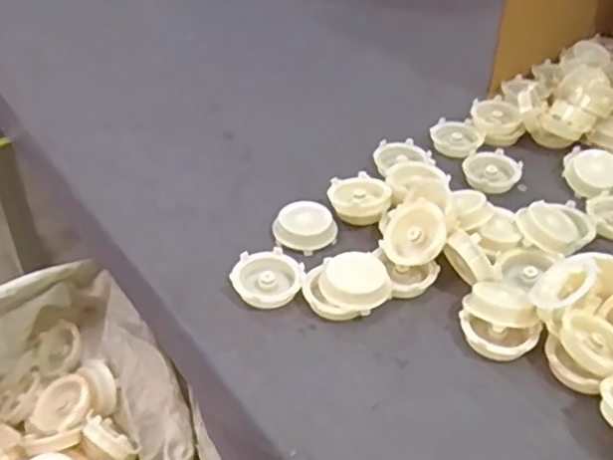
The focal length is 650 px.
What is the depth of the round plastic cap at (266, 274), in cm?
54.0
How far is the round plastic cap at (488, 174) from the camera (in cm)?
67.6
